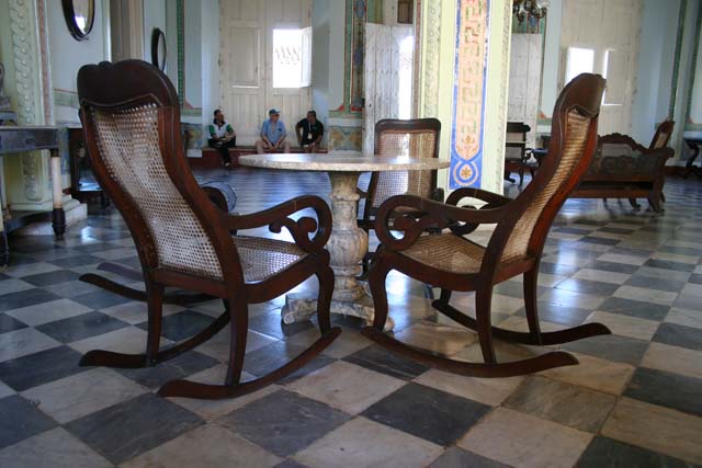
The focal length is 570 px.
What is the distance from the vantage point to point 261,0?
1169 centimetres

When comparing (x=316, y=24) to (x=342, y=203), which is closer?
(x=342, y=203)

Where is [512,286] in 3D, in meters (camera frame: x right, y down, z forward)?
(0.90, 0.29, 3.18)

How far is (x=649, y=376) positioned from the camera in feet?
6.47

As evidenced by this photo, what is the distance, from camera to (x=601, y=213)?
631cm

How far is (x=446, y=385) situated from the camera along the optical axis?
1868mm

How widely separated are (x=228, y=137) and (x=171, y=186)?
9.63m

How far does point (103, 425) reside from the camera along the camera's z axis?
1565 mm

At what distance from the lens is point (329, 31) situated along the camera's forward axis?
11.1 meters

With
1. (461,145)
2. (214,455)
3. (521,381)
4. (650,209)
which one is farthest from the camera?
(650,209)

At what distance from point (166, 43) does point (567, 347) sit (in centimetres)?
1018

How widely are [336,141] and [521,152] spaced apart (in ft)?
12.7

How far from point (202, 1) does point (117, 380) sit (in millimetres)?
10557

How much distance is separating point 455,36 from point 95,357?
376 cm

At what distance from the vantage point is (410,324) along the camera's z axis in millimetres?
2473

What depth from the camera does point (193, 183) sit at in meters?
1.59

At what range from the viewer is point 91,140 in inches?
69.3

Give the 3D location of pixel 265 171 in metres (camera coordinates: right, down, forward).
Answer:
(-1.60, -1.17, 10.67)

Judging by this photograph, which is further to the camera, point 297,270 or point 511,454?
point 297,270

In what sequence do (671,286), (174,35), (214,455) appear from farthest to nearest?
(174,35)
(671,286)
(214,455)

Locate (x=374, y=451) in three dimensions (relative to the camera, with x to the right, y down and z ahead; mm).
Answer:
(61, 561, 1469)

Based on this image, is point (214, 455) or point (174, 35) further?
point (174, 35)

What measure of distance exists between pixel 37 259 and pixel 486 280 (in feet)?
9.49
